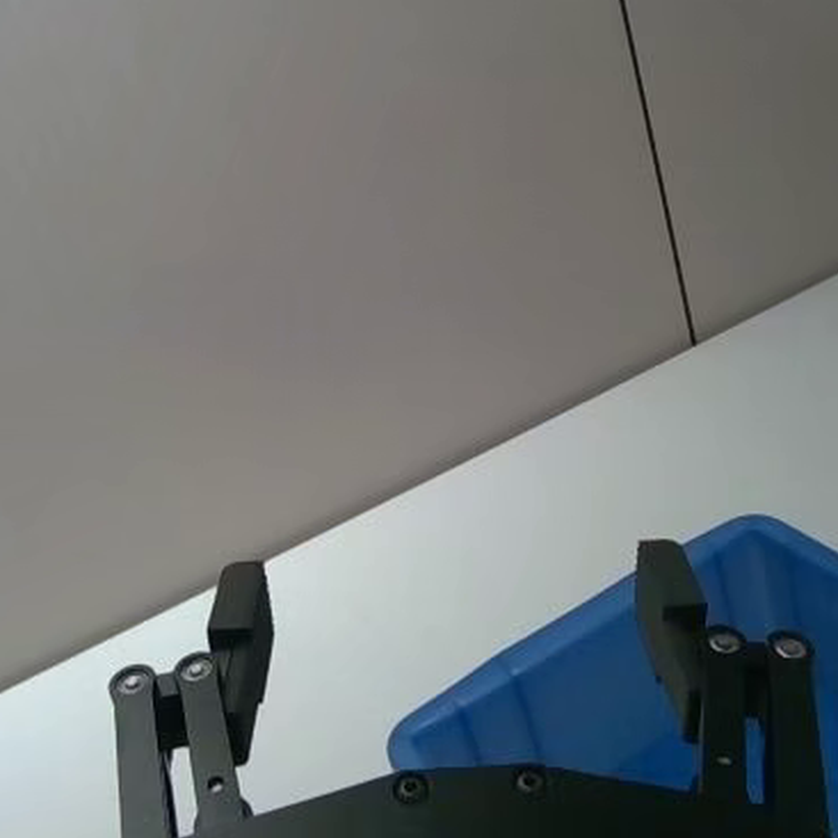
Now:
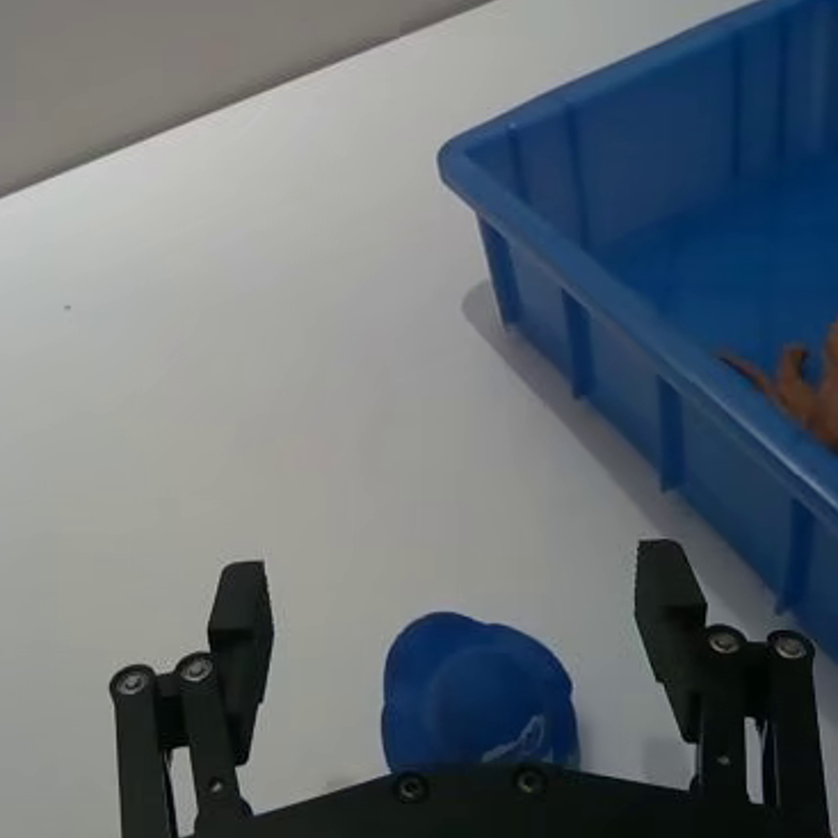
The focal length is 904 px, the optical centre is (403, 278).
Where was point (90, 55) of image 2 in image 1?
[84, 547]
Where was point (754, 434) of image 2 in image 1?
out of view
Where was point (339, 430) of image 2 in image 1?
out of view
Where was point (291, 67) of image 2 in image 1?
[278, 537]
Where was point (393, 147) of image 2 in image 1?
[369, 647]
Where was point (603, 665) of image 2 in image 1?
out of view
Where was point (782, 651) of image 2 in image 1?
on the gripper
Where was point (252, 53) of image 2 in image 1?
[240, 528]
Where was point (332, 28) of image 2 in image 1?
[317, 497]
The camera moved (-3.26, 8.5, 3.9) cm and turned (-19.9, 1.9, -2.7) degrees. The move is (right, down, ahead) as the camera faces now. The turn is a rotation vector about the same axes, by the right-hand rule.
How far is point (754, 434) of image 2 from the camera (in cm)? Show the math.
Same point in image 1: out of view, so can't triangulate
Estimated depth ≈ 18.4 cm
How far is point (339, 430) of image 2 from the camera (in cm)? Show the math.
Same point in image 1: out of view, so can't triangulate
Estimated depth ≈ 30.8 cm
